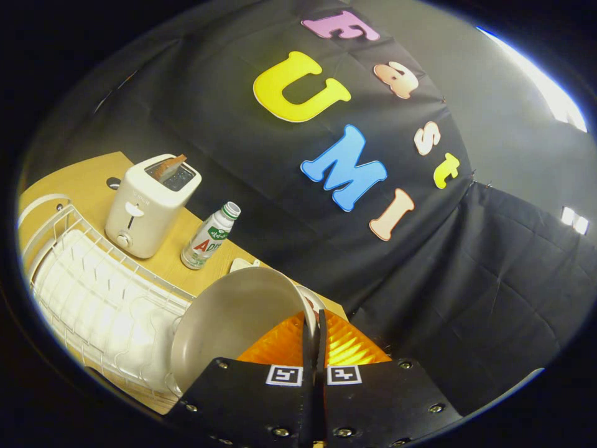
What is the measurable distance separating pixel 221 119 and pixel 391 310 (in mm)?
1303

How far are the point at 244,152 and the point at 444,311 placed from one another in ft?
4.069

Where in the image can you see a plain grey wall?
(506,130)

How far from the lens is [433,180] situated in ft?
3.125

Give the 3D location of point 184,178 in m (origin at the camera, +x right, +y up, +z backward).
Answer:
(-0.253, 0.116, -0.389)

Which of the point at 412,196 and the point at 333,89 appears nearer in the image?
the point at 333,89

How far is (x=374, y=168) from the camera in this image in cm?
83.4

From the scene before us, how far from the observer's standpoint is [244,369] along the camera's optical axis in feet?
0.197

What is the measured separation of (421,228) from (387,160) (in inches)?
20.82

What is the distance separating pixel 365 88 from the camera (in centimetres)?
64.3

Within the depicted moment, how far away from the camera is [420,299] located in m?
0.894

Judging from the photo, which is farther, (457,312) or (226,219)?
(457,312)

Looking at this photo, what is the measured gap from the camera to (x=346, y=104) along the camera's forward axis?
0.668 metres

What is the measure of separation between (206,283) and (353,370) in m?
0.441

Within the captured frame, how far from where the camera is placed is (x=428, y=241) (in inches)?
41.53

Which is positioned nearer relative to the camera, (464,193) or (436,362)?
(436,362)

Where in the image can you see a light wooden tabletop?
[92,180]

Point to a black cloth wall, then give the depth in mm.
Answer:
(301,205), 823 mm

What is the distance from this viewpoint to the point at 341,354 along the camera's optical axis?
0.078 metres

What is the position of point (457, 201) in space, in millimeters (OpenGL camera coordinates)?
(1040, 189, -1042)
